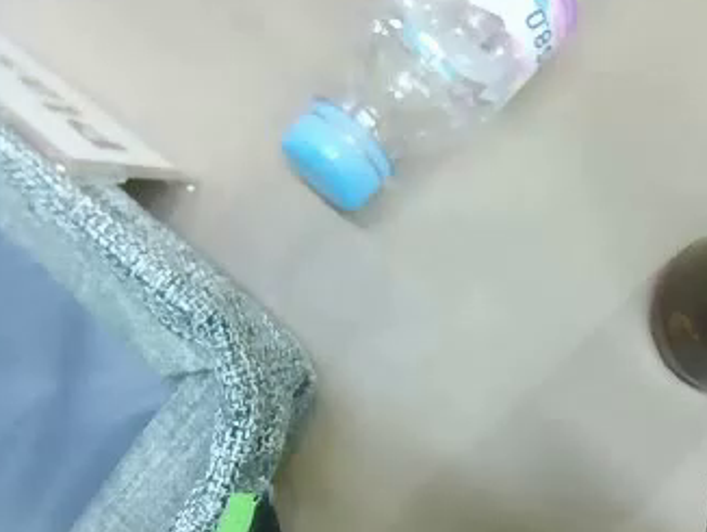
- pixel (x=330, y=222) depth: 0.260 m.
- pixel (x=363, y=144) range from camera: 0.235 m.
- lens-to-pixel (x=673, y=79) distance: 0.269 m.
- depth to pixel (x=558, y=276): 0.257 m.
